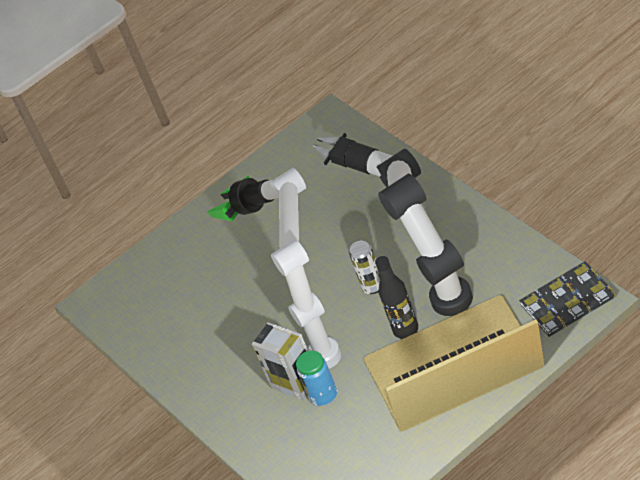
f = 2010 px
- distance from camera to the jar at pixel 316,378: 4.30 meters
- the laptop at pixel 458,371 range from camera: 4.14 meters
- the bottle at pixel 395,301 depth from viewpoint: 4.35 meters
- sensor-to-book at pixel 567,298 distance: 4.38 meters
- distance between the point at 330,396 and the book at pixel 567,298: 0.56 meters
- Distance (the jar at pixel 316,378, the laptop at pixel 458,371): 0.34 meters
